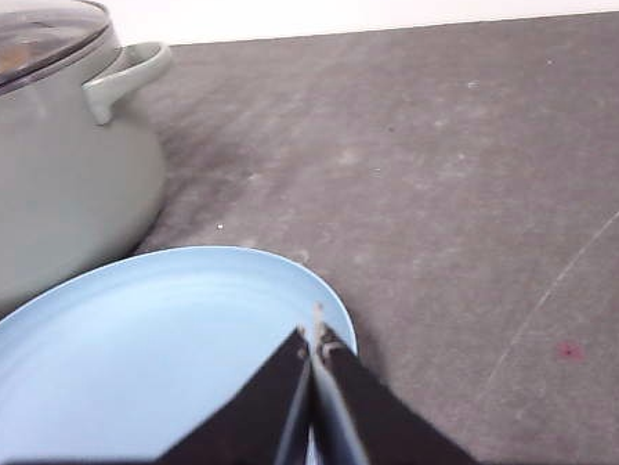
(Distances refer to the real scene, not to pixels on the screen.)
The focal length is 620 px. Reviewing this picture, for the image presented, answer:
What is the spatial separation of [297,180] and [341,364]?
36.7cm

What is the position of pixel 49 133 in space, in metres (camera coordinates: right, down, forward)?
(-0.136, -0.052, 0.328)

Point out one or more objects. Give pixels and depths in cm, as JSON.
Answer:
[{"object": "plate", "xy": [108, 375], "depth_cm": 31.2}, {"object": "steamer", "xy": [0, 188], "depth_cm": 31.6}]

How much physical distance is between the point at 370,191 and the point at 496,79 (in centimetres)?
21.7

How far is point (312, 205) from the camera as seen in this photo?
436 mm

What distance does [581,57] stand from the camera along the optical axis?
1.912ft

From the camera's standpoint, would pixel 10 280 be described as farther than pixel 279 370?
Yes

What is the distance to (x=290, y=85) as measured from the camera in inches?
25.77

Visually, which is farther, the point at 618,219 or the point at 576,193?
the point at 576,193

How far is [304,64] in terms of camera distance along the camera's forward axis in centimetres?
70.6

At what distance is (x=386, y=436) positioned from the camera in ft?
0.28

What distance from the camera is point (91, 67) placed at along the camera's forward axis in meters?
0.35

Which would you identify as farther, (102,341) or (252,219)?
(252,219)

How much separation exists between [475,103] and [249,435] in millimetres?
495

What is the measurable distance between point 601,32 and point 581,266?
0.40m

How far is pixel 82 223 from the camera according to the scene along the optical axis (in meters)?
0.35

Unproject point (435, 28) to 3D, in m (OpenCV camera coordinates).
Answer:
(0.151, -0.244, 0.742)

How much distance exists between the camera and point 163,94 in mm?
692
